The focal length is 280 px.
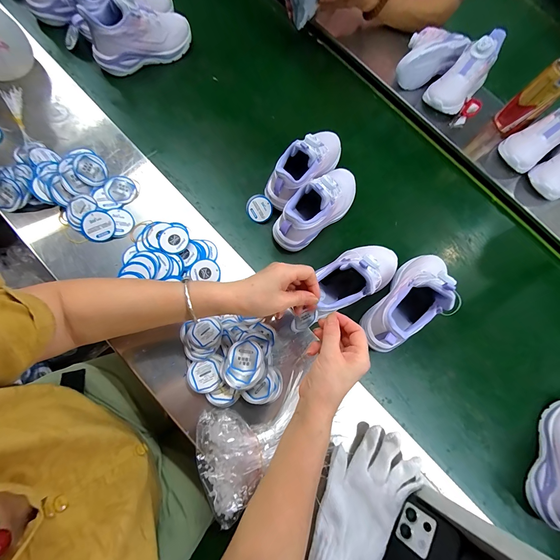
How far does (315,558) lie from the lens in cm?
34.6

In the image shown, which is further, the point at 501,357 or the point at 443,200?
the point at 443,200

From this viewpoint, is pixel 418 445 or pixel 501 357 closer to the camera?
pixel 418 445

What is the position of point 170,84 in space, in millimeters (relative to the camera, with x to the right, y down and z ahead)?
(-238, -424, 599)

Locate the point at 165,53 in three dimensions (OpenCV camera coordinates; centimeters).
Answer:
(-23.4, -46.2, 56.2)

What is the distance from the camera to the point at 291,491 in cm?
29.1

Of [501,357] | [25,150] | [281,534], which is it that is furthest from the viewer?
[501,357]

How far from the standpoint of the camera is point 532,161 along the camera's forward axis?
621 mm

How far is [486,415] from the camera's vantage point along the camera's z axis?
1.625ft

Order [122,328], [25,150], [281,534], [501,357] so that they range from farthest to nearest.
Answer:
[501,357]
[25,150]
[122,328]
[281,534]

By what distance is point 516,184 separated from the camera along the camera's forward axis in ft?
2.079

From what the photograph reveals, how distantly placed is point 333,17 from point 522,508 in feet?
4.111

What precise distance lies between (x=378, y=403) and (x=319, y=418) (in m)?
0.215

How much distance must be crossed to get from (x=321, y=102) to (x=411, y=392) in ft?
2.136

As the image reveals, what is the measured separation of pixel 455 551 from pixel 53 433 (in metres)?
0.470

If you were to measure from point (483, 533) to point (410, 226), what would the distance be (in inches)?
19.47

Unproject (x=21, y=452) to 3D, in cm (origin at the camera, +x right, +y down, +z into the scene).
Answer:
(-20.8, 13.9, 22.2)

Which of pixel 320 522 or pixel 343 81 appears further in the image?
pixel 343 81

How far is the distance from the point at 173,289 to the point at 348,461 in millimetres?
349

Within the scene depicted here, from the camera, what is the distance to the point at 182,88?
59.7 centimetres

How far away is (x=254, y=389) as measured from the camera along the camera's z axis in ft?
1.296

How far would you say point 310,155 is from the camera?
0.477 m

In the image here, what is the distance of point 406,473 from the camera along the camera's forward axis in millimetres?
398
